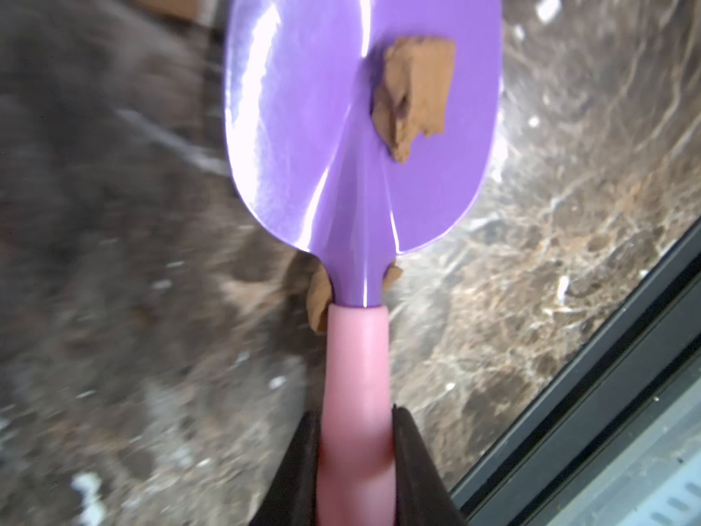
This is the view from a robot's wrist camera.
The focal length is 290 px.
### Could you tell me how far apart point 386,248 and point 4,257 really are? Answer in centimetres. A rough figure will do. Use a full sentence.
The segment joining point 386,248 and point 4,257 has a length of 12 centimeters.

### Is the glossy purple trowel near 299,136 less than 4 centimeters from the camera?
no

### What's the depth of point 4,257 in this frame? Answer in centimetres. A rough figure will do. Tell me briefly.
Judging by eye, point 4,257 is 9 centimeters from the camera.

